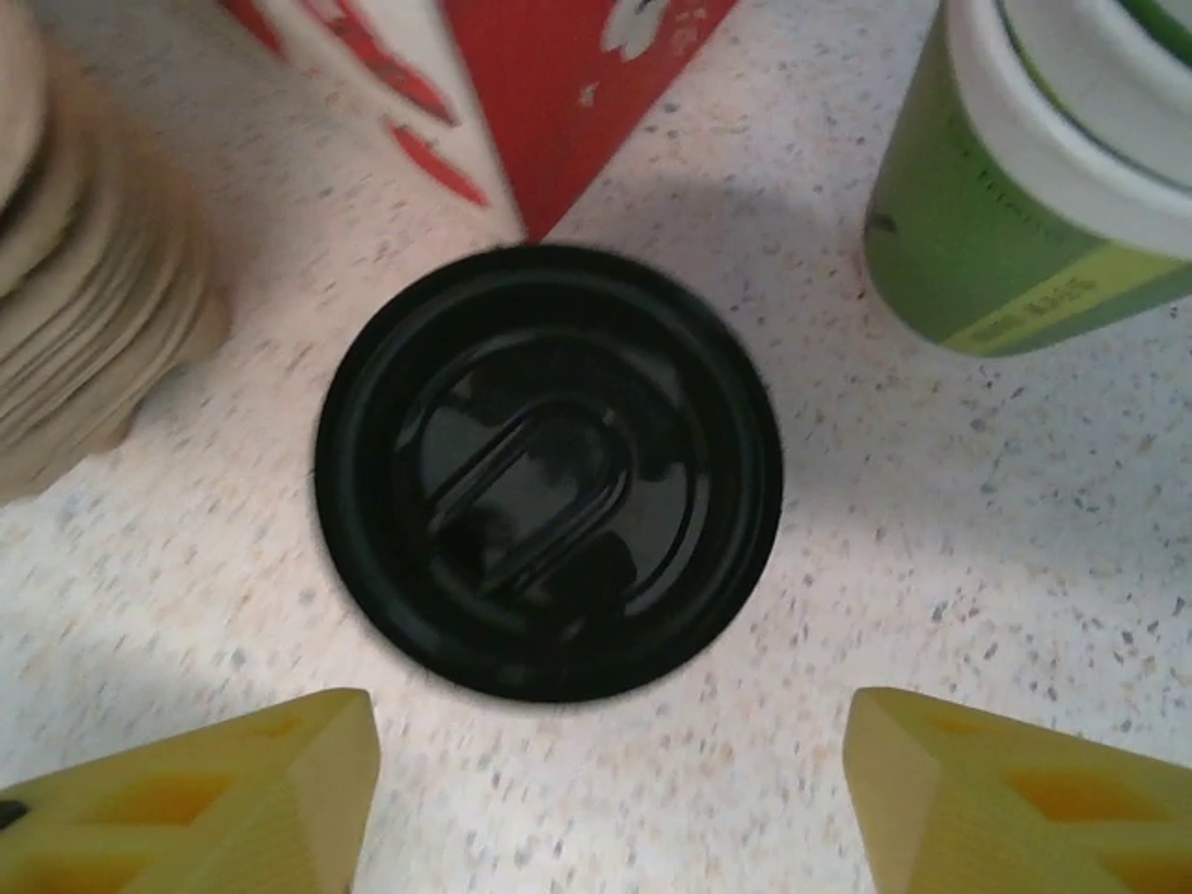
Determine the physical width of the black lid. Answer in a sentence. I'd say 9.2 cm.
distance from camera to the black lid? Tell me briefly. 16.7 cm.
